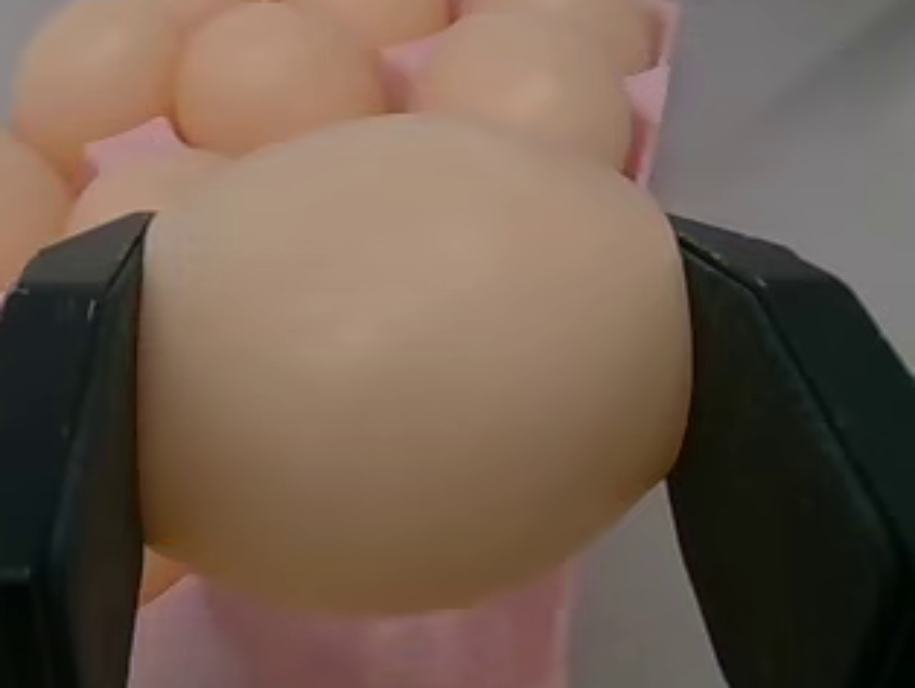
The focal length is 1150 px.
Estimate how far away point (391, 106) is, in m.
0.22
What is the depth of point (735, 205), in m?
0.23
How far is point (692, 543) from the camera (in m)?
0.09
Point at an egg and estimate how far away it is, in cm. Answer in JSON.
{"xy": [418, 351], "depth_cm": 8.0}
